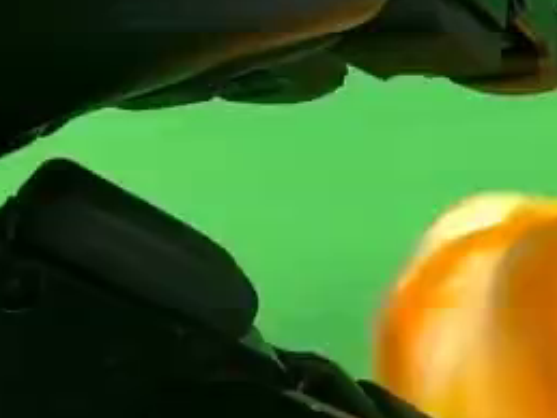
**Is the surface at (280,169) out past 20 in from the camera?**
no

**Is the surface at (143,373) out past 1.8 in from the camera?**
yes

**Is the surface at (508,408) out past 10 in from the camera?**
no

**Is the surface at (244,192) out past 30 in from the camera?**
no

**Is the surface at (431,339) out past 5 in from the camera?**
yes

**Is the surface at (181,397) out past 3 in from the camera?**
yes

